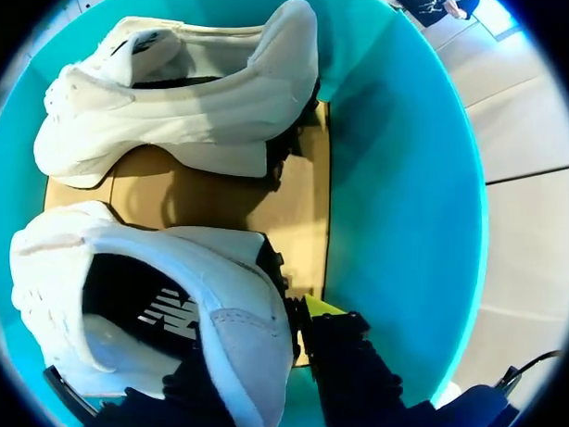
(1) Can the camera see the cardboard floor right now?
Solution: yes
